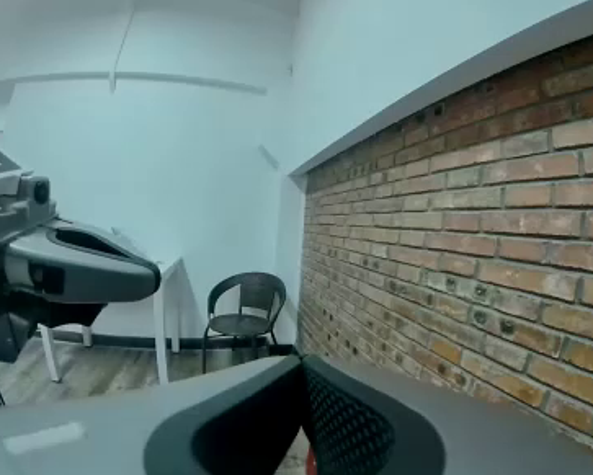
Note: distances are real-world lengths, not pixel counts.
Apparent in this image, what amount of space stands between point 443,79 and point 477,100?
12.6 cm

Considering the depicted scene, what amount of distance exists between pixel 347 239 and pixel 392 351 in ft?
1.880

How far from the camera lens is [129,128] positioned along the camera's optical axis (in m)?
1.581

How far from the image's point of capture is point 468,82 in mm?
476

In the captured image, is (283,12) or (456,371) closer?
(456,371)

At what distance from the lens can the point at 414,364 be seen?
69.3cm

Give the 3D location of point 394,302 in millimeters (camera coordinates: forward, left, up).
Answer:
(822, -347, -232)

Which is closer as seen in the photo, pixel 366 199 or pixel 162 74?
pixel 366 199

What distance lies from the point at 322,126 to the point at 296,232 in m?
0.867

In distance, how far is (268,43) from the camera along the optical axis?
1786mm

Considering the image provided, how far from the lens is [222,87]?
5.703ft

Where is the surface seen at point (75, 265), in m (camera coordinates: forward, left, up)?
(0.123, 0.135, -0.017)

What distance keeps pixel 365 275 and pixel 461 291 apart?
1.570ft

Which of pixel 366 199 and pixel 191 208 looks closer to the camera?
pixel 366 199

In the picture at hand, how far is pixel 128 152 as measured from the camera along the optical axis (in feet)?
5.221

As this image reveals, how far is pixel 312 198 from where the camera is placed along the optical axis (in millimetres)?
1699

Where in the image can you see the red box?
(311, 469)

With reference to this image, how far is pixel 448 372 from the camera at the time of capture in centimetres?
56.3
